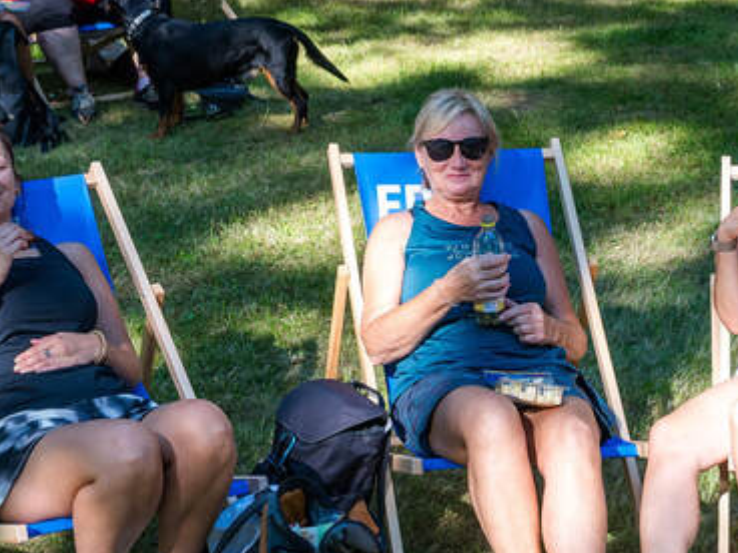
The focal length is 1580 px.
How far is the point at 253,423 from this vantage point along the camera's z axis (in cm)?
432

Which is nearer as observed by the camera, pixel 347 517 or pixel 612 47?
pixel 347 517

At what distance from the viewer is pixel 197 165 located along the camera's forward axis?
6559mm

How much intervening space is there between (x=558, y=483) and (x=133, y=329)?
6.49 ft

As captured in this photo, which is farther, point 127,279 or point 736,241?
point 127,279

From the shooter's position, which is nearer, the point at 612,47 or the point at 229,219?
the point at 229,219

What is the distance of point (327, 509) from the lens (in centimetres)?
335

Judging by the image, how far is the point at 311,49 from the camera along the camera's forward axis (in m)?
7.18

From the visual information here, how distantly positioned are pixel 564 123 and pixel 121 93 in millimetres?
2198

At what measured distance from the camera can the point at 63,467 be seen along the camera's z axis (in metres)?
3.27

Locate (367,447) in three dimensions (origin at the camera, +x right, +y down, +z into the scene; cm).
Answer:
(0, 36, 335)

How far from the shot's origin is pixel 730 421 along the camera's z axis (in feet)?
11.2

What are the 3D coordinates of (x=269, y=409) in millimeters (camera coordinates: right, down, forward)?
(-275, 368, 4404)

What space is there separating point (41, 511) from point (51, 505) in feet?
0.08

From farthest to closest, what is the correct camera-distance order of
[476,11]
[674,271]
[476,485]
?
[476,11]
[674,271]
[476,485]

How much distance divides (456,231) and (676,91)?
3936mm

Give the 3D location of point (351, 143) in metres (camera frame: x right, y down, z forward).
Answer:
(-0.07, -0.57, 6.73)

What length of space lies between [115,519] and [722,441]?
1311mm

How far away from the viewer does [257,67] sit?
7.03m

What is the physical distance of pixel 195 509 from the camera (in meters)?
3.40

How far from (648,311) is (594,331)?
1.13 metres

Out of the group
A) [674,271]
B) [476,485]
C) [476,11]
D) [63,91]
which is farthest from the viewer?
[476,11]

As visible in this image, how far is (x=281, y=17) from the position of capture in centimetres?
904
